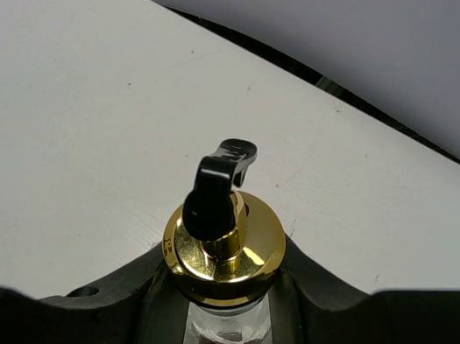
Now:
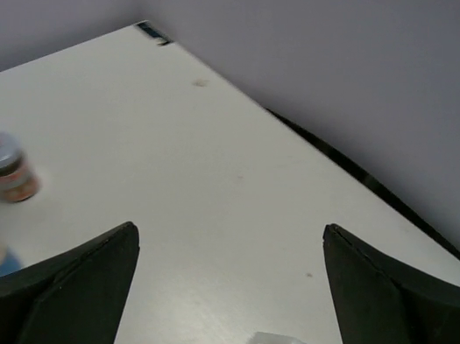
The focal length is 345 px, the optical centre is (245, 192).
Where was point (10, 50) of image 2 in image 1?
out of view
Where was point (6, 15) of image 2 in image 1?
out of view
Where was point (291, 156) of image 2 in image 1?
[195, 53]
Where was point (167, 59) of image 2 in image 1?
out of view
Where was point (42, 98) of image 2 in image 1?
out of view
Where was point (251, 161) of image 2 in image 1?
[144, 66]
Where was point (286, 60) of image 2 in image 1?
out of view
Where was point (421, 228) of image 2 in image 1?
[362, 112]
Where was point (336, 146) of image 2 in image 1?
[251, 33]
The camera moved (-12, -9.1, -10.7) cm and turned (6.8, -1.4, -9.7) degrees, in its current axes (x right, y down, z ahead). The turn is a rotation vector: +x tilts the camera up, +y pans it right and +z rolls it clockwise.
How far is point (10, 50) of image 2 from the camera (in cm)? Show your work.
Match in image 1: out of view, so can't triangulate
Depth by eye: about 72.2 cm
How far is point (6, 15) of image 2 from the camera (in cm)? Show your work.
Match in image 1: out of view, so can't triangulate
Depth by eye: about 67.9 cm
